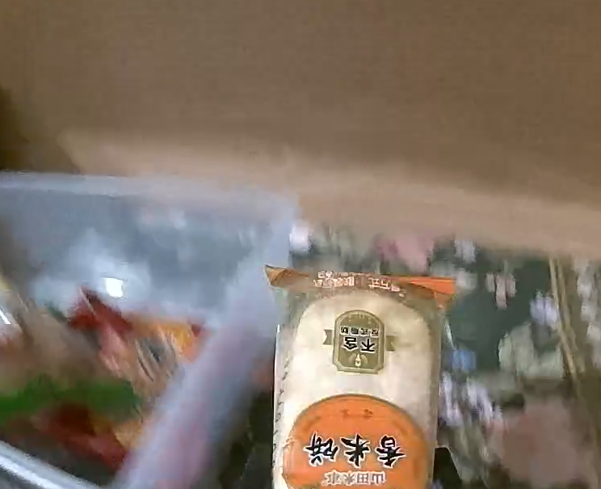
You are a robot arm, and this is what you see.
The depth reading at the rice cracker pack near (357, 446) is 0.097 m.
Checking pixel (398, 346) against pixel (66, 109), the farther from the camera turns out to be pixel (66, 109).
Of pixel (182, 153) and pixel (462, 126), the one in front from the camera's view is pixel (462, 126).
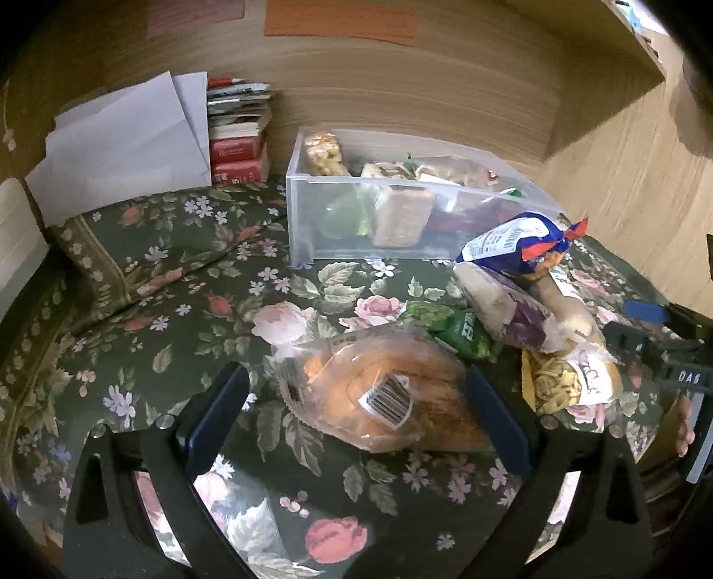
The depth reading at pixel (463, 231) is 0.215 m.
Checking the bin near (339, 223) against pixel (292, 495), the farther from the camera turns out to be the bin near (339, 223).
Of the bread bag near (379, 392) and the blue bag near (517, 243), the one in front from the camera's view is the bread bag.
